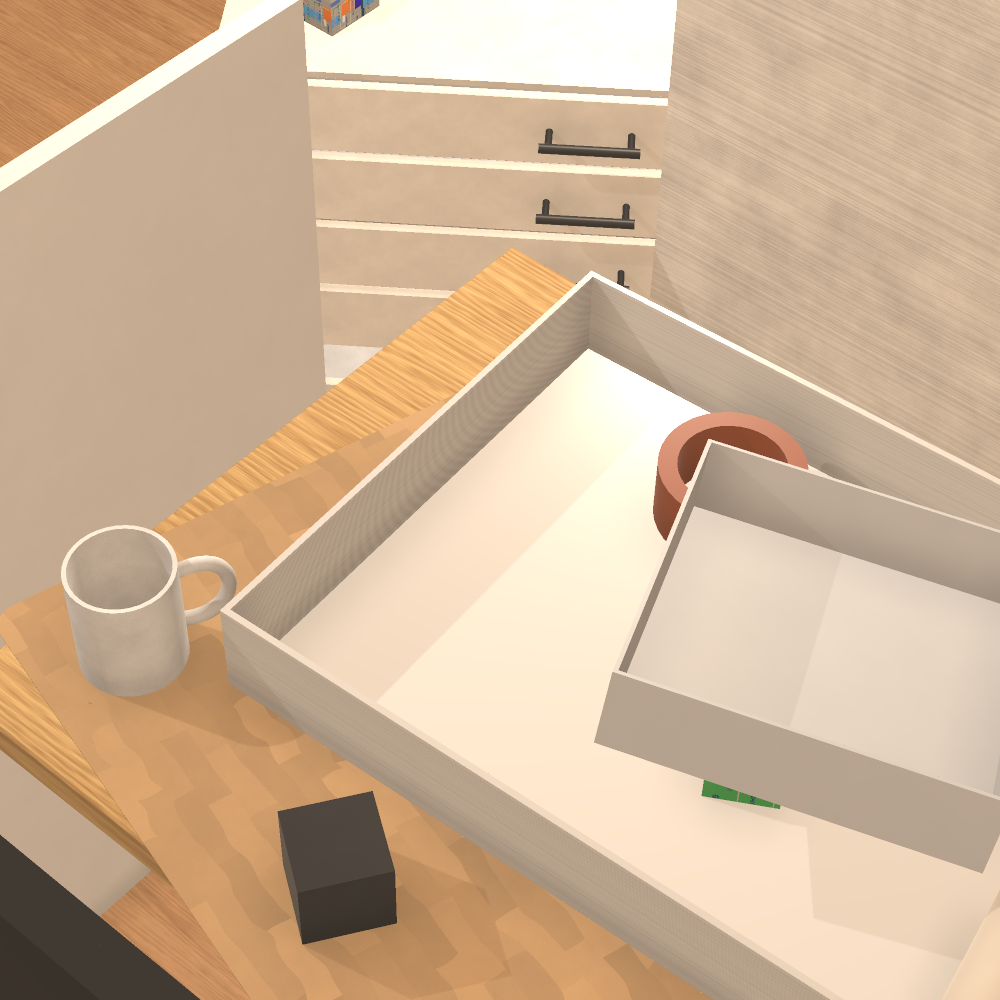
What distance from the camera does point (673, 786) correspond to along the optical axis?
137.0 cm

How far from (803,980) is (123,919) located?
1.165 metres

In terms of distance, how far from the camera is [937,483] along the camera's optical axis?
58.47 inches

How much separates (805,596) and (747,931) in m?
0.224

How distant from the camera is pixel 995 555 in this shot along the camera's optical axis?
4.615 feet

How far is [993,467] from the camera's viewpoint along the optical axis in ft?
5.961

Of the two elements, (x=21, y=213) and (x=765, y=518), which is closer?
(x=765, y=518)

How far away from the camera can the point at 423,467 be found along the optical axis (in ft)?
4.913

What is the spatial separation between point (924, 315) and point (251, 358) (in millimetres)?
583

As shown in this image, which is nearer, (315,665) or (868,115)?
(315,665)

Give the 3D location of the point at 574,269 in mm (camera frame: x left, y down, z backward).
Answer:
(-85, -264, -2507)

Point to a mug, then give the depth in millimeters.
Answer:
(146, 630), 1370 millimeters

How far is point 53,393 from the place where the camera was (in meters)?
1.727

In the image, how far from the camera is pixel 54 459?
1.772m

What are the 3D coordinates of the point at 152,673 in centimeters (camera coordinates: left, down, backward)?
(22.3, 11.1, -140.2)

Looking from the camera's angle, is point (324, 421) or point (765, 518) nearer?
point (765, 518)

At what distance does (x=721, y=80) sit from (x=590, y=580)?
19.65 inches

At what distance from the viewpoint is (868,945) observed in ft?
4.254
